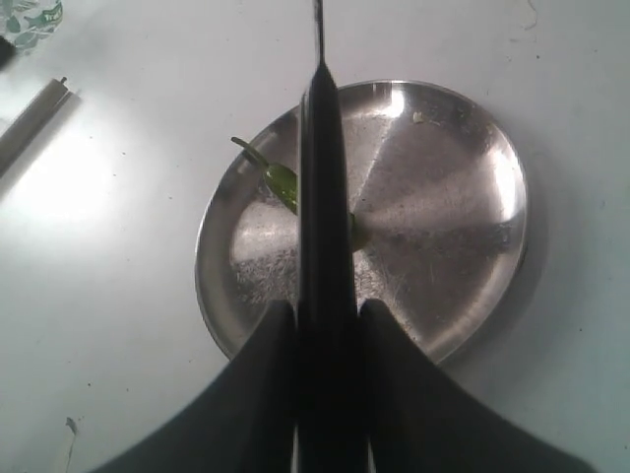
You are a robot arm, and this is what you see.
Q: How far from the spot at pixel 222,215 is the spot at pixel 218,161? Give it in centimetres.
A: That's roughly 7.9 centimetres.
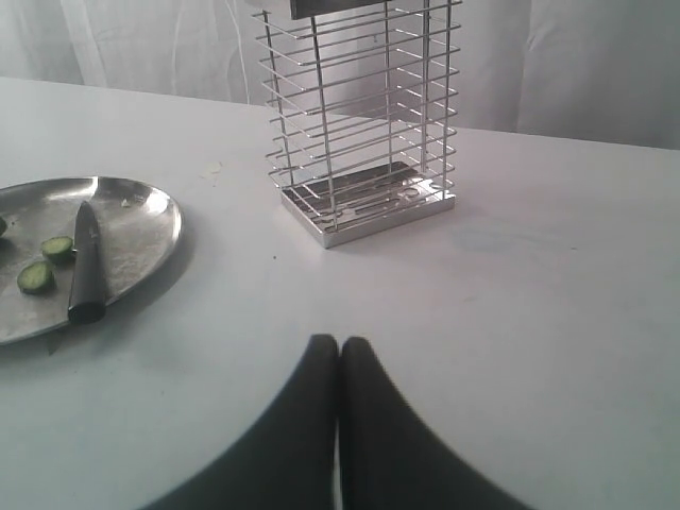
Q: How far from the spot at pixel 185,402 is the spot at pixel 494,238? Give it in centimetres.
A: That's roughly 29.0 centimetres.
